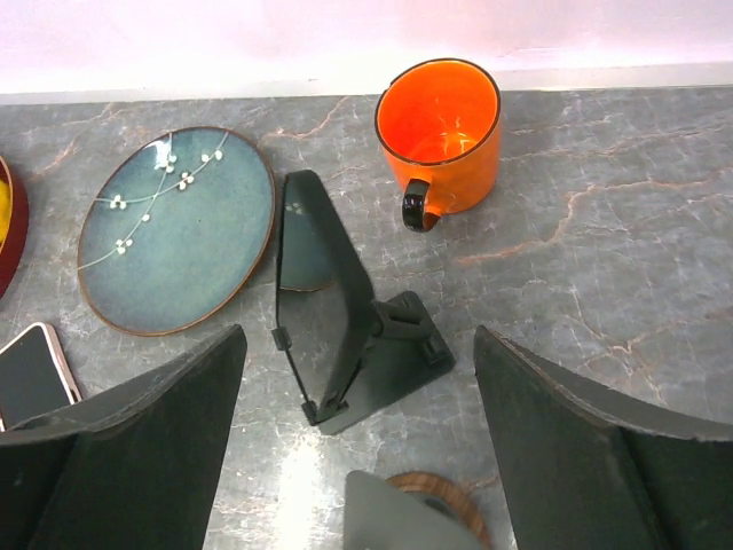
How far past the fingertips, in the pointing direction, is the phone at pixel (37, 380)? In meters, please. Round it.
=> ~0.12 m
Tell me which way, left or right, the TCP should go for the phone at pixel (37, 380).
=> Left
